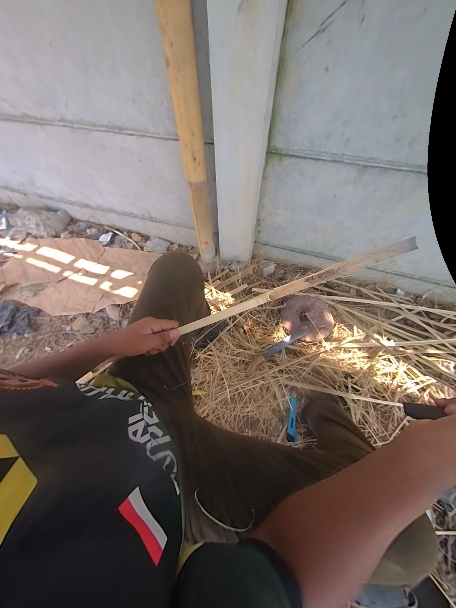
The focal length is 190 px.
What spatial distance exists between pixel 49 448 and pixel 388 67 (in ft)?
3.076

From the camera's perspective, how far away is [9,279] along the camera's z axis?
41.44 inches

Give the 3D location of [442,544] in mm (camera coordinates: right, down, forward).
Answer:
(552, 619, 495)

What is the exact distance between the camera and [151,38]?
0.574 meters

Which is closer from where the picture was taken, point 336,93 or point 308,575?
point 308,575

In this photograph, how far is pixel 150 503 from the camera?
0.638 feet

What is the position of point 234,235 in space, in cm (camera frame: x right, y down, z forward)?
(3.4, -33.9, 95.2)

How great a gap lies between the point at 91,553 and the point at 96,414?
0.363 ft

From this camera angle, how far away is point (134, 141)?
2.748 feet

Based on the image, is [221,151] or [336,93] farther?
[221,151]

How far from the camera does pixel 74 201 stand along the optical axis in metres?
1.236

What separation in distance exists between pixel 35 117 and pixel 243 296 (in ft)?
4.107

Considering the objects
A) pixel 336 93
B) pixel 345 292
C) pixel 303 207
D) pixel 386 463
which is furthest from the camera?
pixel 345 292

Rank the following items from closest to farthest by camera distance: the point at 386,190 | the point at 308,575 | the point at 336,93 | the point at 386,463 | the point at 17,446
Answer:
the point at 17,446 < the point at 308,575 < the point at 386,463 < the point at 336,93 < the point at 386,190

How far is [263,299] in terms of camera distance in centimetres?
33.3

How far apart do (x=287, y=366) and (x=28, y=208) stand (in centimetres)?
184.0

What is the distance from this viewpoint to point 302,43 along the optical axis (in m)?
0.485

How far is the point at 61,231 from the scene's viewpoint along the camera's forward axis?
1302 mm

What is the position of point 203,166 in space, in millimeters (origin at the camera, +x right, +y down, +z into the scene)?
(-94, -524, 733)

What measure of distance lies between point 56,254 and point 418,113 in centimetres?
169.7

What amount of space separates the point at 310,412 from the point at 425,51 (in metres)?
0.965

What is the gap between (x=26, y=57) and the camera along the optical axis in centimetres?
70.2

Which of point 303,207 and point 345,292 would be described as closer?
point 303,207
